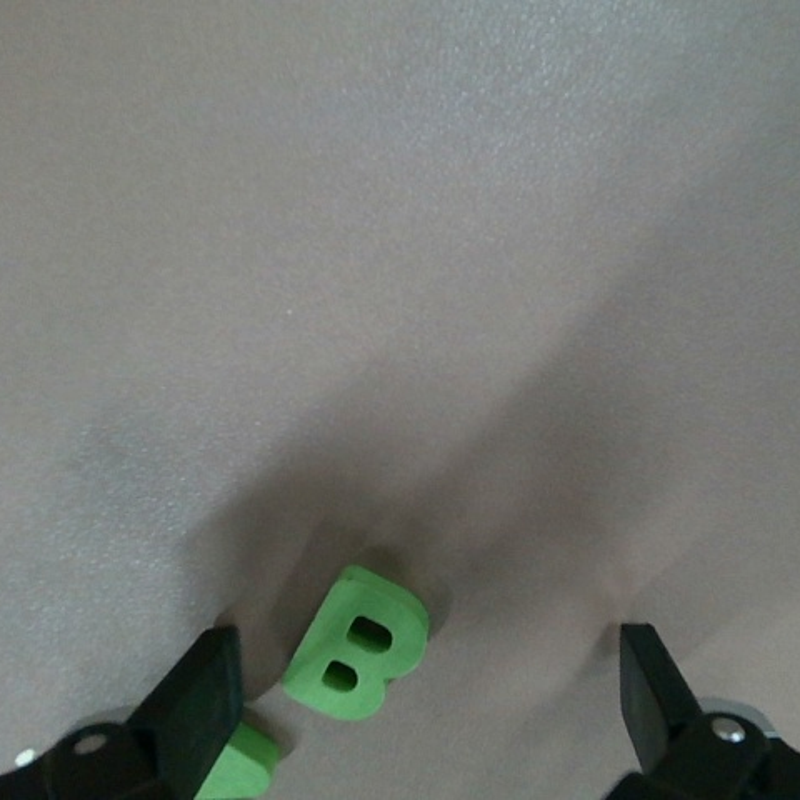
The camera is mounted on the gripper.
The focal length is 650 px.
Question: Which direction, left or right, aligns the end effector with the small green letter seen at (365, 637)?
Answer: Left

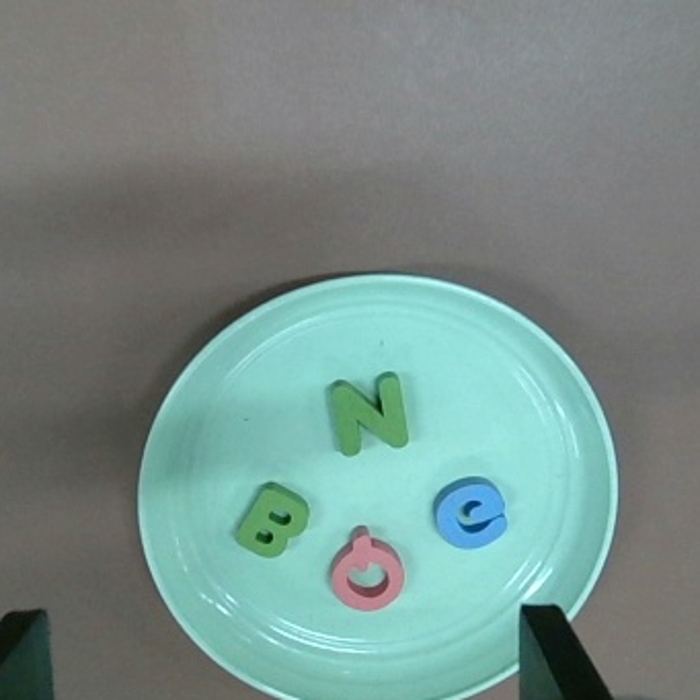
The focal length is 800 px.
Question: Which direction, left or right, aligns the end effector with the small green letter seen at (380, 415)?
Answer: Right

